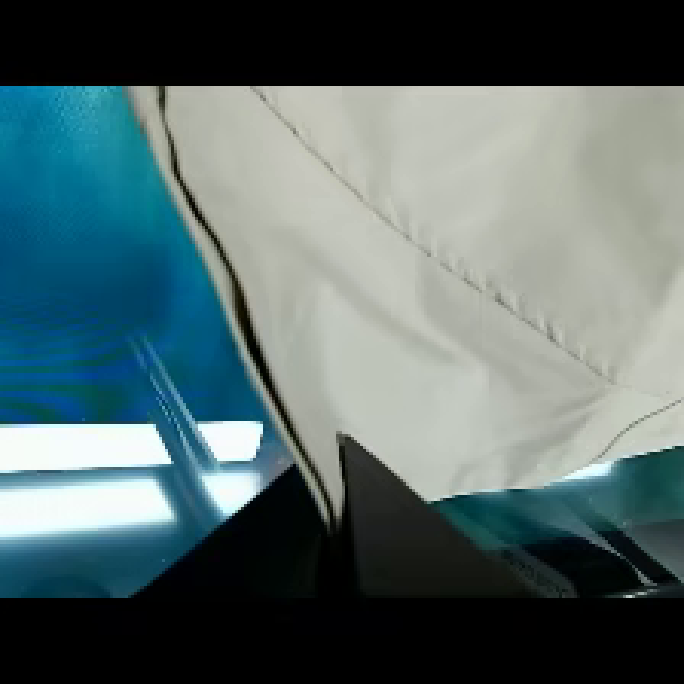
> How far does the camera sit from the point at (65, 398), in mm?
168 mm
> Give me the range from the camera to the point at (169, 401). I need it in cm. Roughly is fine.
18 cm
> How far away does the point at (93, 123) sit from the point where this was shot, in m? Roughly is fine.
0.14 m
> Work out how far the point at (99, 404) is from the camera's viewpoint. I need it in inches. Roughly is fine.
7 in
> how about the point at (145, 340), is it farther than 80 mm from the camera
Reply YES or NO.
YES
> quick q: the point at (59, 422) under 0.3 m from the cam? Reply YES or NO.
YES
